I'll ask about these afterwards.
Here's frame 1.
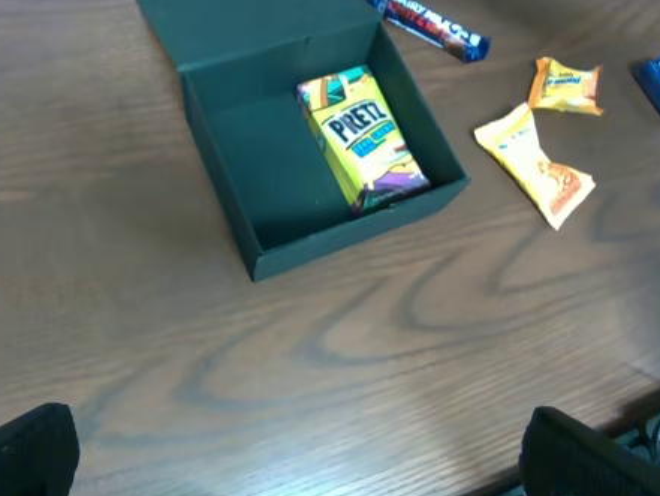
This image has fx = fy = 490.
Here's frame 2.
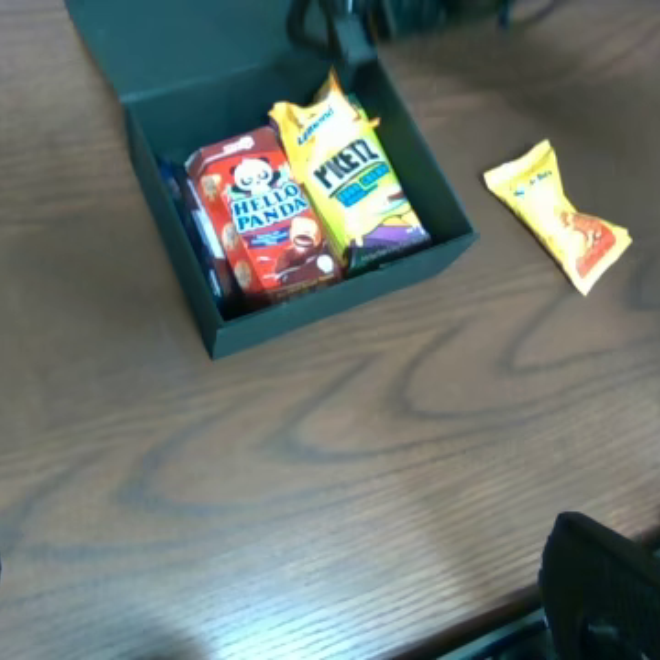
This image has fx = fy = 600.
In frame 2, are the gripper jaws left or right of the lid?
right
